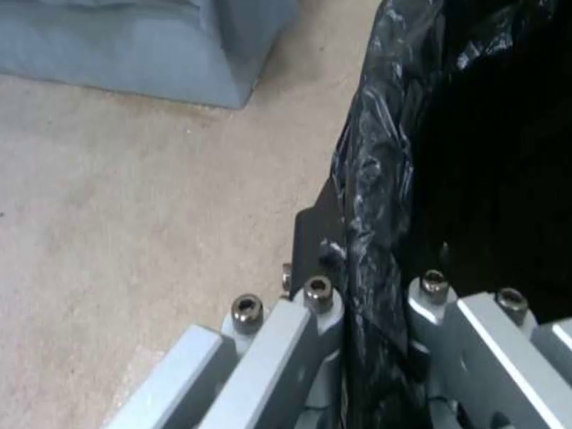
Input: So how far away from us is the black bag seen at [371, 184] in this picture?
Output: 111mm
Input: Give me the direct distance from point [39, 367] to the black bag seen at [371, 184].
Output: 600mm
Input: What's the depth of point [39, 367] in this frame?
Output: 534mm
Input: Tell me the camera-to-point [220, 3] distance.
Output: 522mm
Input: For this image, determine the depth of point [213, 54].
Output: 616mm
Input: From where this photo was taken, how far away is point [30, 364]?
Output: 540mm
